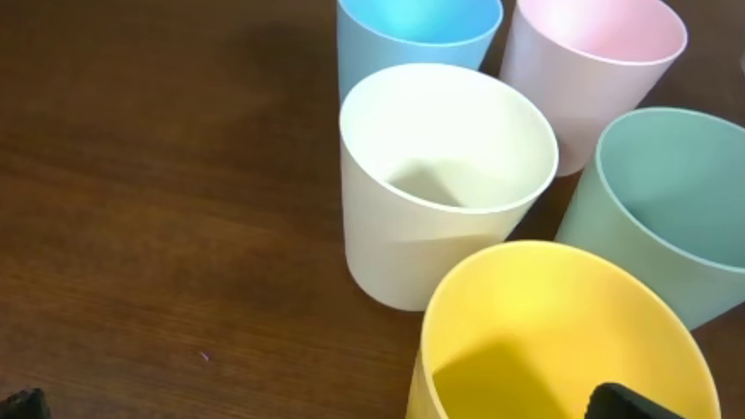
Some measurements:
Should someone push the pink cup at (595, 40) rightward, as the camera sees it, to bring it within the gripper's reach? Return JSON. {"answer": "no"}
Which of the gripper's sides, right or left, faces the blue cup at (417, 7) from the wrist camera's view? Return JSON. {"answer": "right"}
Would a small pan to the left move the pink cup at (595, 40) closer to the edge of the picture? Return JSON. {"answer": "yes"}
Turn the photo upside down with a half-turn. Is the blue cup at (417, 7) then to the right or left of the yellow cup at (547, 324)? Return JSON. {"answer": "right"}
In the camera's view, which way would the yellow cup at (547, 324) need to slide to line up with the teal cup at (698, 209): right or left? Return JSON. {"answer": "right"}
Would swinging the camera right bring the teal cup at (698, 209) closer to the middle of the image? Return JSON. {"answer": "yes"}
